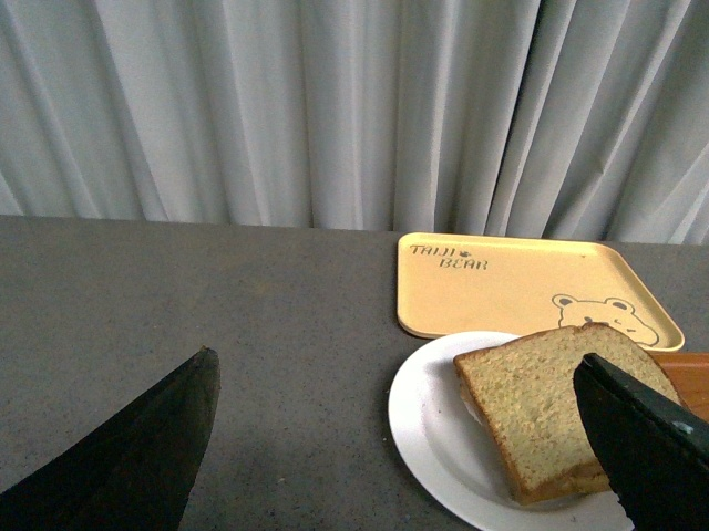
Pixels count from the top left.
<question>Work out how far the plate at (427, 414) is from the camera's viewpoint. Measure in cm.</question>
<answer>37.2 cm</answer>
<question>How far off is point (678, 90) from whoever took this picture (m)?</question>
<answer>0.547 m</answer>
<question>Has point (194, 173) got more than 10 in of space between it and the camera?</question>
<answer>yes</answer>
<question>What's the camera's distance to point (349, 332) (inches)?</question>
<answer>19.0 in</answer>
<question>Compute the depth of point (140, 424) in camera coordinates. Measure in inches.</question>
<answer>2.9 in</answer>
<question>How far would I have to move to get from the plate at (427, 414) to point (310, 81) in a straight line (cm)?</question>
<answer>44.2 cm</answer>
